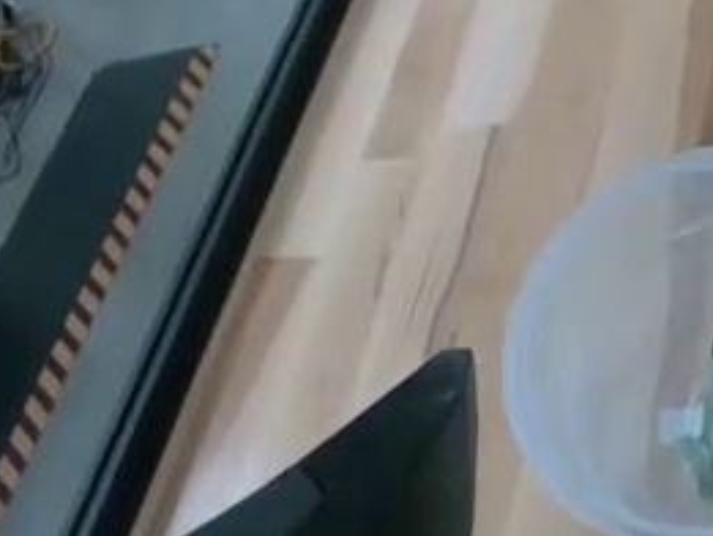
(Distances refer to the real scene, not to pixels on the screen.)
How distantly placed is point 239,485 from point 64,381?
1.684 metres

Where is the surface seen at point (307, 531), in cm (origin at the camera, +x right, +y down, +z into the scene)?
(-0.3, 1.9, 6.6)

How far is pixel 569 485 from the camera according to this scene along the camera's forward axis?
0.674 feet

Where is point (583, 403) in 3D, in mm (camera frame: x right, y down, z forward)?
(62, 37, 238)

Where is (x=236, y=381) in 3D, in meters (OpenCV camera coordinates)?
(-0.051, 0.051, 0.420)

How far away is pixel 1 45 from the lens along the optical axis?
2.920 m

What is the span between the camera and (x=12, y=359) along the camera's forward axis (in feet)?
6.899

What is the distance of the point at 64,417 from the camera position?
1940 mm

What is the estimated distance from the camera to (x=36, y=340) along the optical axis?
208.1 centimetres

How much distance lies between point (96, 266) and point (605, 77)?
1837 millimetres

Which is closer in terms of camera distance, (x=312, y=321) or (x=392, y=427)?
(x=392, y=427)

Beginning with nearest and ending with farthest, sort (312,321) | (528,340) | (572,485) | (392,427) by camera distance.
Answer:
(392,427)
(572,485)
(528,340)
(312,321)

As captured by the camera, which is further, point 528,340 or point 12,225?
point 12,225

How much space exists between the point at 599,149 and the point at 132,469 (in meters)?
0.247

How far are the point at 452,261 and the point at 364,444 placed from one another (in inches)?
11.73

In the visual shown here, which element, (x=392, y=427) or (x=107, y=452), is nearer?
(x=392, y=427)

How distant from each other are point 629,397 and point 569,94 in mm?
148

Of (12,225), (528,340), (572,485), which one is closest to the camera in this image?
(572,485)

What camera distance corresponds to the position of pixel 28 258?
2.278 meters

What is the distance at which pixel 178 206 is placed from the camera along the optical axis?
2068mm

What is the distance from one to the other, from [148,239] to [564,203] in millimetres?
1794

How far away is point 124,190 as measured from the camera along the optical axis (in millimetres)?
2176

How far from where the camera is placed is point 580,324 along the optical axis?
0.242 metres
